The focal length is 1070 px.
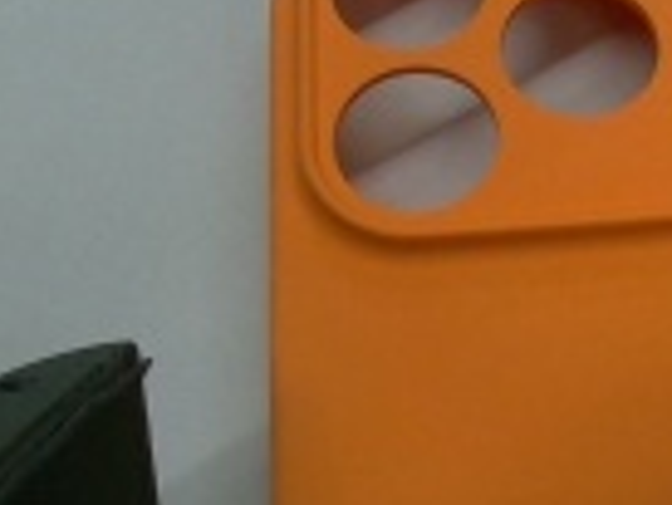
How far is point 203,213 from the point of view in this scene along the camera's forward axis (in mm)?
127

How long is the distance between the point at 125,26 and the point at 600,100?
0.193 ft

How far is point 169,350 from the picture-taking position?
0.12 meters

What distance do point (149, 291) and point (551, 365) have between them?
48 millimetres

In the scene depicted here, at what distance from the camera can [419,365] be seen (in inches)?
4.08

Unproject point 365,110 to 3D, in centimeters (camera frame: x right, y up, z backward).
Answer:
(0.4, 1.7, -12.8)

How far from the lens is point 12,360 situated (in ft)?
0.41

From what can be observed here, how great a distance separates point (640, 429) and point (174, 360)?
0.05m

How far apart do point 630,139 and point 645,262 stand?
0.01 metres

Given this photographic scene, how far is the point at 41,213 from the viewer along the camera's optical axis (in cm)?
13.1

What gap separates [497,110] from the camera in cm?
11.1

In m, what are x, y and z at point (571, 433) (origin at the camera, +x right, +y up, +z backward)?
(0.023, -0.017, -0.099)

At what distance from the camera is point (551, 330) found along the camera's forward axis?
0.10 meters

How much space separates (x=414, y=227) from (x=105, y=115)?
1.81 inches

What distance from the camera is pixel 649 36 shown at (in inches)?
4.75

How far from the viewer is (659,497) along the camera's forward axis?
9.5 cm

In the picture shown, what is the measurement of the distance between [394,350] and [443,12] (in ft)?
0.15

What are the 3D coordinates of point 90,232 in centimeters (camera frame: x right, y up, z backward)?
(-2.7, 0.2, -12.9)
